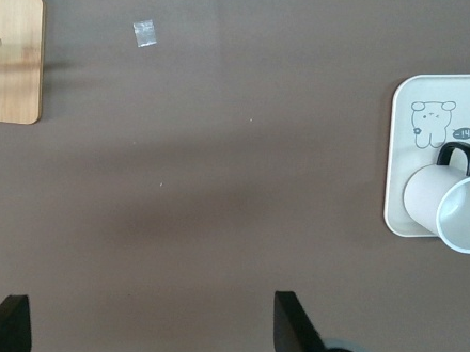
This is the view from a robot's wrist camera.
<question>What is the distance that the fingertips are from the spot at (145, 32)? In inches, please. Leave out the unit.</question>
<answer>16.1</answer>
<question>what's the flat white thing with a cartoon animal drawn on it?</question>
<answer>a tray</answer>
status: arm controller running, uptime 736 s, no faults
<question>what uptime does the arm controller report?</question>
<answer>736 s</answer>
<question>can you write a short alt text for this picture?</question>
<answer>a mostly bare brown surface with a white mug on a tray at the right and a piece of wood in the top left corner.</answer>
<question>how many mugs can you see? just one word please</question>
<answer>one</answer>
